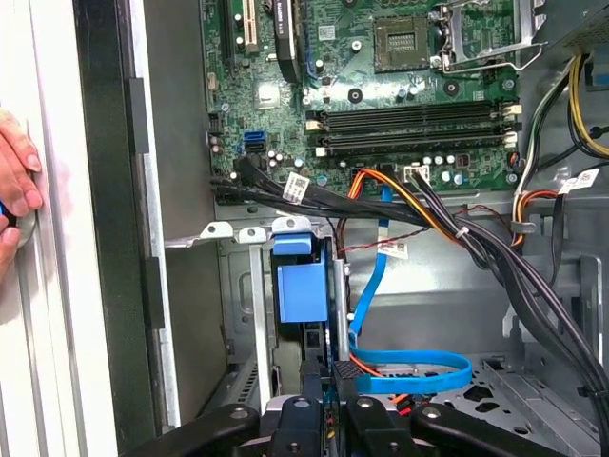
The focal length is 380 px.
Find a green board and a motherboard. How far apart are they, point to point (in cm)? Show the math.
Green board: pixel (252, 99), depth ~ 30.7 cm
Motherboard: pixel (326, 89), depth ~ 30.3 cm
Gap in the image plane ~ 6.0 cm
Depth gap = 30.7 - 30.3 = 0.4 cm
Straight-line distance = sqrt(gap in the image plane**2 + depth gap**2) = sqrt(6.0**2 + 0.4**2) = 6.0 cm
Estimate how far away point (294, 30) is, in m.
0.235
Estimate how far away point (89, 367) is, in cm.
35.2
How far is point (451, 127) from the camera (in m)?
0.294
